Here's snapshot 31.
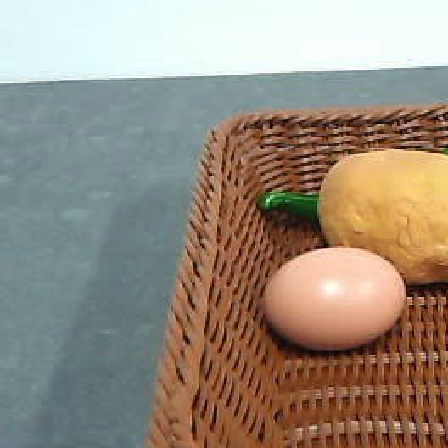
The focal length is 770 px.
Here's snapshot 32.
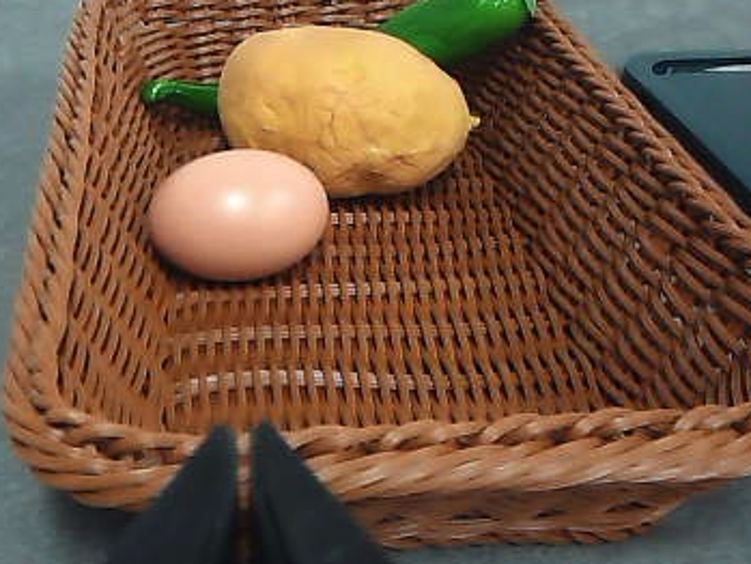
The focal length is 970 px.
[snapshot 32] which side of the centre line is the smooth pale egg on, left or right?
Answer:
left
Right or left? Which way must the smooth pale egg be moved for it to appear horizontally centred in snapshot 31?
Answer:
left
